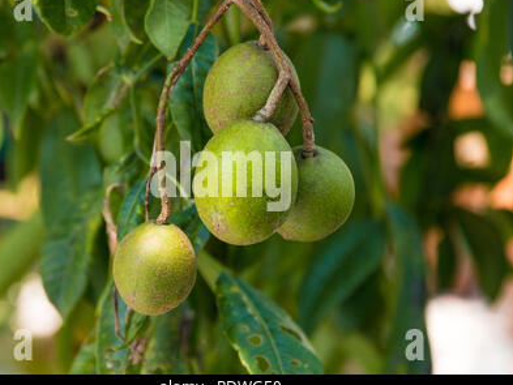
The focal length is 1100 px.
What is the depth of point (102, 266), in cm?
90.0
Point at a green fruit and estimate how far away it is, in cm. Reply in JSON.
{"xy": [253, 192], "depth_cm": 57.3}
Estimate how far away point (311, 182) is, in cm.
61.3
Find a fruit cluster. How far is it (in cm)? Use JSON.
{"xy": [236, 214], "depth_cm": 57.3}
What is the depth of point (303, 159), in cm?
62.3
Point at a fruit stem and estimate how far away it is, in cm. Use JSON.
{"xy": [165, 105], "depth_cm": 61.2}
